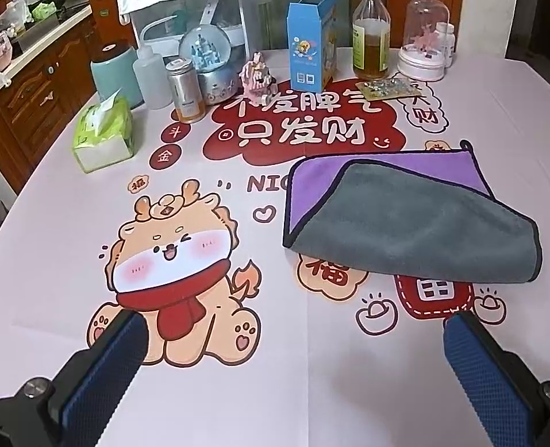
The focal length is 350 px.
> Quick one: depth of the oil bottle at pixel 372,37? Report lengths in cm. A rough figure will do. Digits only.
58
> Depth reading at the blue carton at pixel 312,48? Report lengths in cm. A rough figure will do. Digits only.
57
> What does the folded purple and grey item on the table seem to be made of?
It seems to be made of fabric.
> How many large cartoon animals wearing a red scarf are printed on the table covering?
There is one.
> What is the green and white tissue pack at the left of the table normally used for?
It holds tissues for wiping hands, faces or small spills.
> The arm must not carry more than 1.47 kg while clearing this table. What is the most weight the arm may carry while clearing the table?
1.47 kg
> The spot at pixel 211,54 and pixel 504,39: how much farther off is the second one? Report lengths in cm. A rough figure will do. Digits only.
10
